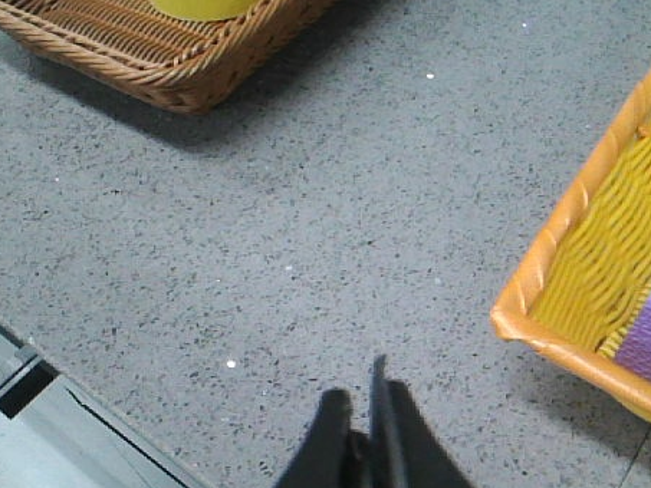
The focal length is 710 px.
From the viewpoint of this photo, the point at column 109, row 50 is 413 millimeters away.
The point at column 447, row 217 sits 395 millimeters from the camera.
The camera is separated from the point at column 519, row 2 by 517 millimeters.
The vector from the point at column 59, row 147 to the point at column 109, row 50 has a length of 86 millimeters.
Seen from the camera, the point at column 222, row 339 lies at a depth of 359 millimeters.
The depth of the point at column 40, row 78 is 516 millimeters.
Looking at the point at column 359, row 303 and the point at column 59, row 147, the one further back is the point at column 59, row 147.
